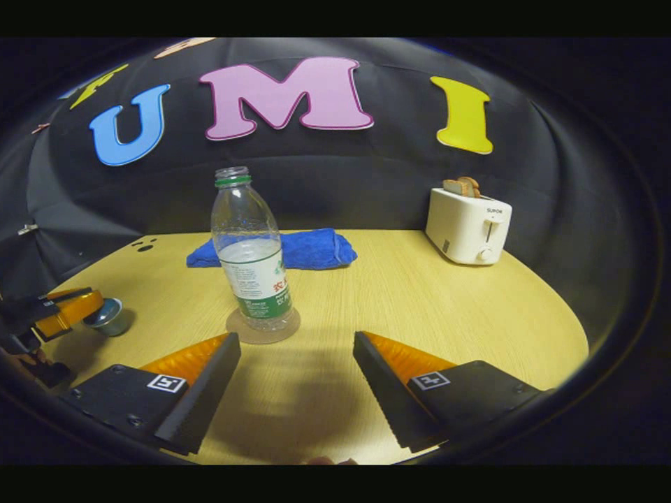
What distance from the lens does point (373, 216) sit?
0.54 meters

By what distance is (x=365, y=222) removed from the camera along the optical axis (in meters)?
0.55

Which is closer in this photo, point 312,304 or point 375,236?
point 312,304

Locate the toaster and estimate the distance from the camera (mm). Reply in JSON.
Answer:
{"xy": [469, 225], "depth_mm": 340}

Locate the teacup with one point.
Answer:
[109, 318]

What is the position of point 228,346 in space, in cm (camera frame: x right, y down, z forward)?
(-6.5, 6.8, 10.8)

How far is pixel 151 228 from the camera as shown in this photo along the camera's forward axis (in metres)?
0.47

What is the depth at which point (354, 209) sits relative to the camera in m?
0.53

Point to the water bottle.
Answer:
[253, 254]

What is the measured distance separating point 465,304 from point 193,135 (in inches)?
26.39

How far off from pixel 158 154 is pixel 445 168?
0.78m

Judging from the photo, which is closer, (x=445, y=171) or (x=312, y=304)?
(x=312, y=304)

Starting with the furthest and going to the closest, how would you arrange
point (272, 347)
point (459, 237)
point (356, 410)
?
point (459, 237) → point (272, 347) → point (356, 410)

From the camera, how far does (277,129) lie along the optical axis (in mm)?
377

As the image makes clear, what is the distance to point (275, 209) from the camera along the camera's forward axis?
503 mm

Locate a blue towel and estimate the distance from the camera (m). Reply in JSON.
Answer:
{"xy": [307, 250], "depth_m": 0.382}

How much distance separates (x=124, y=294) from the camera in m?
0.23

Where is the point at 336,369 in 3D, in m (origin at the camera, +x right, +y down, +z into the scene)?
(0.007, 0.128, 0.175)

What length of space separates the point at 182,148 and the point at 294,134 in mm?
282

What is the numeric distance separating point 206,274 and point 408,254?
0.40 m

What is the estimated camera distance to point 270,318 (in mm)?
200
